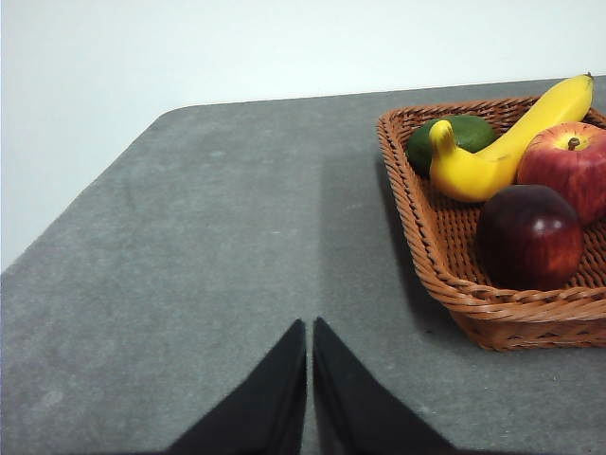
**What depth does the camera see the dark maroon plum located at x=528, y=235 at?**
25.2 cm

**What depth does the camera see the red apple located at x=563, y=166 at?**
29.6 cm

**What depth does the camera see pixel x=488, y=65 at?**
68.9 cm

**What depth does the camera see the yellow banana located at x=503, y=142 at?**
36.8 cm

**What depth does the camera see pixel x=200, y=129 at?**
63.5 cm

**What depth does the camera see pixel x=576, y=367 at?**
24.1 cm

